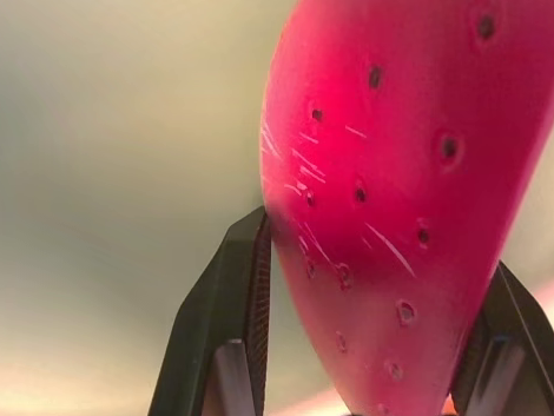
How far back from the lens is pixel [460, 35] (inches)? 2.4
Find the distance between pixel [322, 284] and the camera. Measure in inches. 4.4
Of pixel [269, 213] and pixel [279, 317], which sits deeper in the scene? pixel [279, 317]
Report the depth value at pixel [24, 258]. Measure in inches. 5.0
